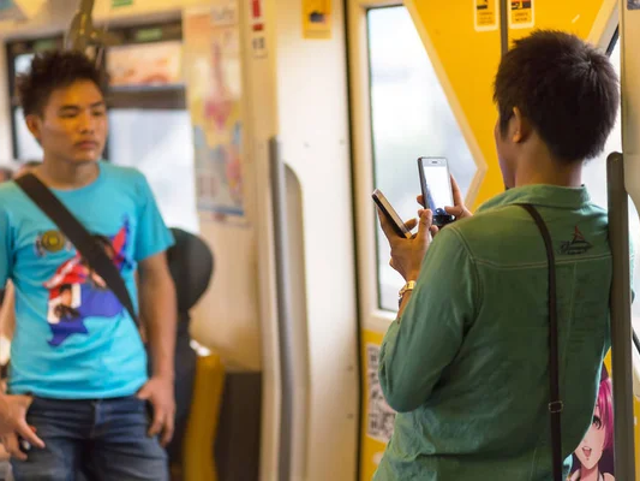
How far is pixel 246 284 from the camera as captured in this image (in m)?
3.82

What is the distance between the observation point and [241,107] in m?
3.66

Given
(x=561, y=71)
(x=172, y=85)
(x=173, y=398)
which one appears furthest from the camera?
(x=172, y=85)

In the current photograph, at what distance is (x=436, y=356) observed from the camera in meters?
1.83

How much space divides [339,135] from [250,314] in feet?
2.51

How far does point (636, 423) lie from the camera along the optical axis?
2.61 meters

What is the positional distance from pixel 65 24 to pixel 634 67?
111 inches

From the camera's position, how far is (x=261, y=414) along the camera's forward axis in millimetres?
3801

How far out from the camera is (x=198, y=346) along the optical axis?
13.3ft

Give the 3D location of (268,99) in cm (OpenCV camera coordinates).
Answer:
(-18, -48, 349)

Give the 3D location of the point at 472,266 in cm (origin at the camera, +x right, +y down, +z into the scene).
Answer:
(27, 5, 179)

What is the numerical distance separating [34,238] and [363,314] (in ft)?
4.11

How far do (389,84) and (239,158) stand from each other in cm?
66

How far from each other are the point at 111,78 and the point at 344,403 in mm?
1914

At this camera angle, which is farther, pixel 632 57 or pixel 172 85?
pixel 172 85

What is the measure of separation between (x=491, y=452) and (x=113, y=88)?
3.15 meters

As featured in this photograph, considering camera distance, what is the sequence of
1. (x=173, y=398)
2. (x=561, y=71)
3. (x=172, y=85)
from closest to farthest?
1. (x=561, y=71)
2. (x=173, y=398)
3. (x=172, y=85)

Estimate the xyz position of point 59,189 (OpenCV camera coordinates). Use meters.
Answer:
(-0.78, -0.15, 3.05)

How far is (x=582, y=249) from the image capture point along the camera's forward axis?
1914mm

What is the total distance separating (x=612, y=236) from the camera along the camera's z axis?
1.97 m

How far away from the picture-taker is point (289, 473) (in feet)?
12.2

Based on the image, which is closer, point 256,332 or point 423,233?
point 423,233

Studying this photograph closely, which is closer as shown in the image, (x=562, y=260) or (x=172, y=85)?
(x=562, y=260)
